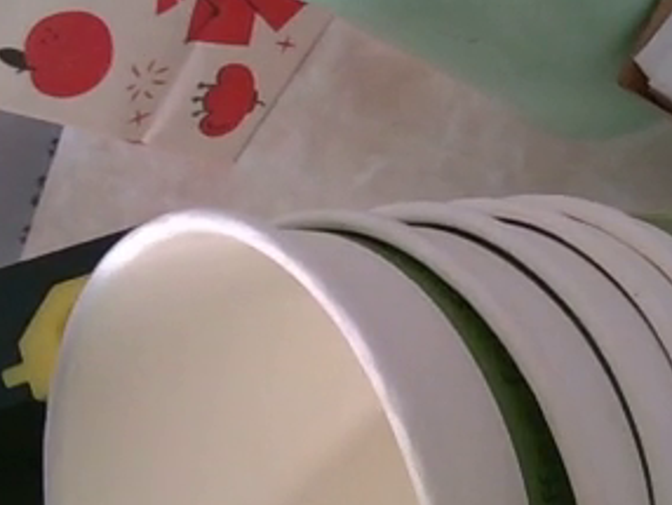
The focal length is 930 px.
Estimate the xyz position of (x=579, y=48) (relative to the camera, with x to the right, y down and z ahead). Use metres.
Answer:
(0.072, -0.060, 0.267)

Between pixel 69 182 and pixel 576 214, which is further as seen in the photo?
pixel 69 182

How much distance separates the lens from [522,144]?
0.35m

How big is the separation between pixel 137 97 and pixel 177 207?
0.299ft

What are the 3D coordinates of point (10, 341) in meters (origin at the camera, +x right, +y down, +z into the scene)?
(-0.055, 0.015, 0.166)

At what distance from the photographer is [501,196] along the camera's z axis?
0.36 m

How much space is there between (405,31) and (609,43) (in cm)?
6.5

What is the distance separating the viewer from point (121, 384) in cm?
15.2

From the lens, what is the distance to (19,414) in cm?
16.5

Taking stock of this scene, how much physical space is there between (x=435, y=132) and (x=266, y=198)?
0.10 metres

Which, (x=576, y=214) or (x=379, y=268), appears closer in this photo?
(x=379, y=268)

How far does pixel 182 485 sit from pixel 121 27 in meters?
0.25

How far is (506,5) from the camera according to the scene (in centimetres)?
24.1

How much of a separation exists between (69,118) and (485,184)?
0.17m

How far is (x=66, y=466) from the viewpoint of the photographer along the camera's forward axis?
0.497 feet

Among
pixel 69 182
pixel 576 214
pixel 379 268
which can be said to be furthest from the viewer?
pixel 69 182

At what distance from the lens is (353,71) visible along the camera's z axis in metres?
0.41

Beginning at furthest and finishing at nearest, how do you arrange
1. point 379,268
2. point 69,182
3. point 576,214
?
1. point 69,182
2. point 576,214
3. point 379,268

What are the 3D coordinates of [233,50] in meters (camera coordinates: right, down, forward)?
(-0.043, -0.087, 0.411)

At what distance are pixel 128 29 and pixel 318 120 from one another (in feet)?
0.30

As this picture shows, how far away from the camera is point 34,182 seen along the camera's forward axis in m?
0.62

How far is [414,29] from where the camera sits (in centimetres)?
25.1
